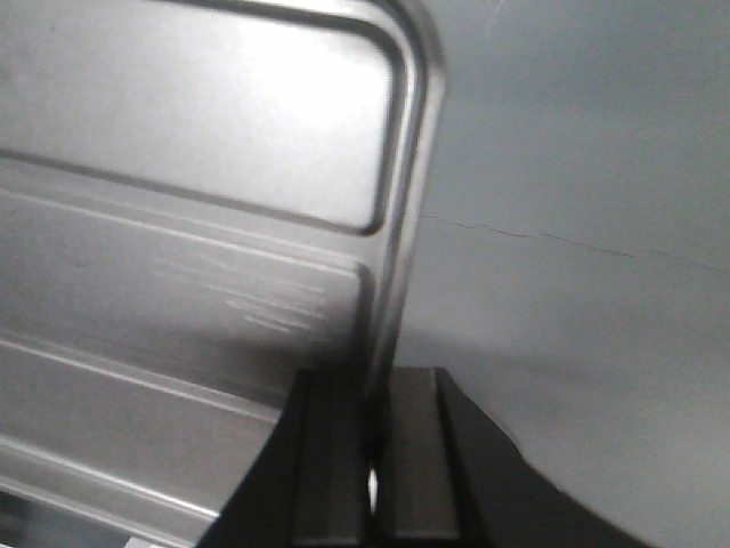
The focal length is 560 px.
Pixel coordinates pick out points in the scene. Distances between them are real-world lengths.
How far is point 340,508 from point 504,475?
0.021m

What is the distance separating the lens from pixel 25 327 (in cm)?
12.8

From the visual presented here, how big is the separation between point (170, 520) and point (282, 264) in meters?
0.074

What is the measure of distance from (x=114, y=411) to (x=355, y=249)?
70 millimetres

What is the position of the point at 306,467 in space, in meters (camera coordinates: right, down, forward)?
(-0.008, 0.030, 0.079)

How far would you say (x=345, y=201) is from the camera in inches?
4.17

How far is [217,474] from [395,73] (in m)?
0.096

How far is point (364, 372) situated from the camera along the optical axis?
4.30 inches

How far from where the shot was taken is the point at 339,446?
0.084 metres

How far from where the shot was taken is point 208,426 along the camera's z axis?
12.5cm

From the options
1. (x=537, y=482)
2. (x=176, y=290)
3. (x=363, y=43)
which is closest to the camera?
(x=537, y=482)

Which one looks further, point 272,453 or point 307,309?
point 307,309

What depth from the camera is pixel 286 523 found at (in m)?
0.067

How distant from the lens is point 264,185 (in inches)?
4.24

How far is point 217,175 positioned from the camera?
0.109 meters

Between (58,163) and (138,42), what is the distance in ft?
0.101

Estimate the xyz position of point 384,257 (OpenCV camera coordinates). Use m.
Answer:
(0.004, 0.000, 0.107)

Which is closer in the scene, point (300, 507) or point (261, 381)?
point (300, 507)

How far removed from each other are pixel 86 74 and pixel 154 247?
0.115ft

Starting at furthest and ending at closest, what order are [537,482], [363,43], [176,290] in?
1. [176,290]
2. [363,43]
3. [537,482]

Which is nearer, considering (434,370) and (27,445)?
(434,370)

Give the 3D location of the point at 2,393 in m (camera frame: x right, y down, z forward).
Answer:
(-0.087, 0.033, 0.137)

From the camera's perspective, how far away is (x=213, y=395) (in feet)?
0.399
